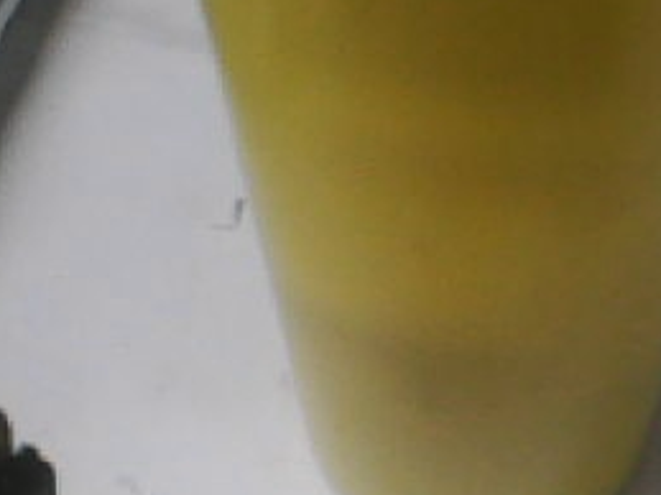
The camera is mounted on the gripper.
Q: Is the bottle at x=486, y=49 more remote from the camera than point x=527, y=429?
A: no
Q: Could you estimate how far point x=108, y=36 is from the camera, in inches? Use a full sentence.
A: From the lens, point x=108, y=36 is about 11.1 in away.
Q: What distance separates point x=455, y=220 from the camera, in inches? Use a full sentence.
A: From where the picture was taken, point x=455, y=220 is about 5.0 in away.
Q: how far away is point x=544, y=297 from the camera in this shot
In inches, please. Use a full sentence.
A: The depth of point x=544, y=297 is 5.6 in.
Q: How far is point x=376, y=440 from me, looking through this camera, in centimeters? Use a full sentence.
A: The distance from the camera to point x=376, y=440 is 18.4 cm.
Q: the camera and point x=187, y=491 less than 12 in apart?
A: yes
